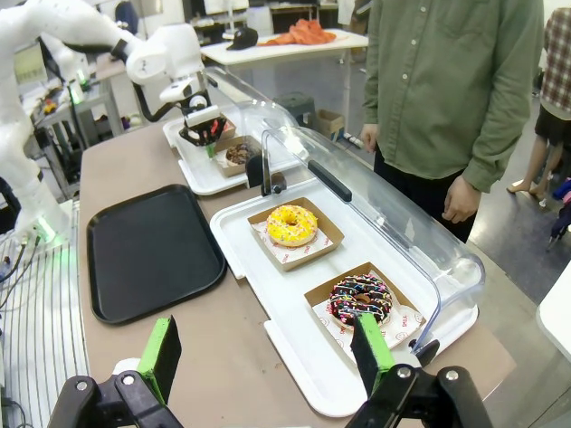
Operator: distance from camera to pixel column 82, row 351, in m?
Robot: It's 0.565 meters away.
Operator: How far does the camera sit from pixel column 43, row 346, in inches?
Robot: Around 22.2 inches.
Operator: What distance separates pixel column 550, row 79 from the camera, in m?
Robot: Pixel column 550, row 79 sits about 1.295 meters away.
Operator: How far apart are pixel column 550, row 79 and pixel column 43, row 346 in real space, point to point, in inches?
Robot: About 95.6 inches, straight-line.
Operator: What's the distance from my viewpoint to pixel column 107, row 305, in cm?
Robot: It's roughly 51.7 centimeters from the lens.
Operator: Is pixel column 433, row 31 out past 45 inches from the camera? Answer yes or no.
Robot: no
